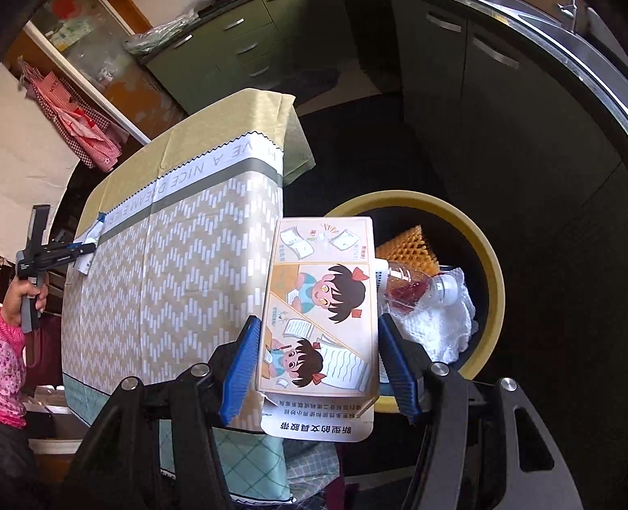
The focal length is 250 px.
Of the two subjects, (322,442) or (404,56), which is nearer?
(322,442)

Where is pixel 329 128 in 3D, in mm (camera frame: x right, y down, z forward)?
(83, -680, 1215)

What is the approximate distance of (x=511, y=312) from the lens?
0.542m

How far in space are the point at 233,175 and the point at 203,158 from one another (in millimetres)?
83

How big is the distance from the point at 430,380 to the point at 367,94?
1578 mm

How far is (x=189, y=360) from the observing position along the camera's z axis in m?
0.219

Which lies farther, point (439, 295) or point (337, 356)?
point (439, 295)

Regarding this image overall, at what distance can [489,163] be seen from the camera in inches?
18.76

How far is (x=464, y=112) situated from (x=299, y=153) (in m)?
0.450

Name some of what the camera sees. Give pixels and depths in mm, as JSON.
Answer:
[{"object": "table", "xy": [175, 257], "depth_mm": 269}, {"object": "plastic bottle", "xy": [415, 287], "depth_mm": 220}, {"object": "yellow-rimmed bin", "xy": [486, 245], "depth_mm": 217}, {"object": "cartoon-printed cardboard box", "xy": [324, 305], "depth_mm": 112}]

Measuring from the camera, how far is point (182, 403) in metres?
0.059

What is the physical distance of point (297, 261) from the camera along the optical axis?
0.389 feet

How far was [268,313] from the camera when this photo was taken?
113 millimetres

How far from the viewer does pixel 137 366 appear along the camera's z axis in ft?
0.780

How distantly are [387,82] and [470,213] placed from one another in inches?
31.03

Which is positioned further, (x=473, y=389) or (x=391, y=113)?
(x=391, y=113)

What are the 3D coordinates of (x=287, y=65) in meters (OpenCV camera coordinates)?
(-0.189, -1.348, 1.391)

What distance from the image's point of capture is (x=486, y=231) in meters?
0.617
